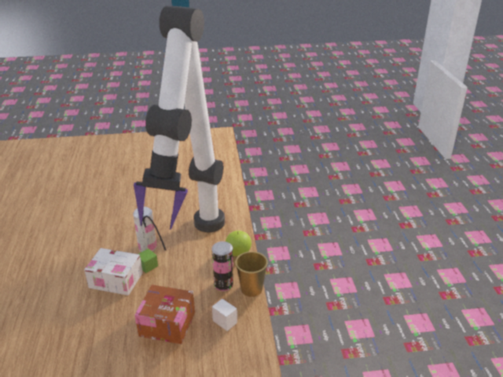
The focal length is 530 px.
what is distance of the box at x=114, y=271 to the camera 1.37 m
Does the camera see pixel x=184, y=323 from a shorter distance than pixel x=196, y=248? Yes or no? yes
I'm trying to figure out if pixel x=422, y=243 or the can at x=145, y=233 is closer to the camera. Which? the can at x=145, y=233
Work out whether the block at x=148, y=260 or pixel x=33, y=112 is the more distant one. pixel x=33, y=112
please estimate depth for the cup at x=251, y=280 1.34 m
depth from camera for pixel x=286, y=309 2.53 m
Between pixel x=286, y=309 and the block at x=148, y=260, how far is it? 1.23 m
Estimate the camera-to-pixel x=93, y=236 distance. 1.60 m
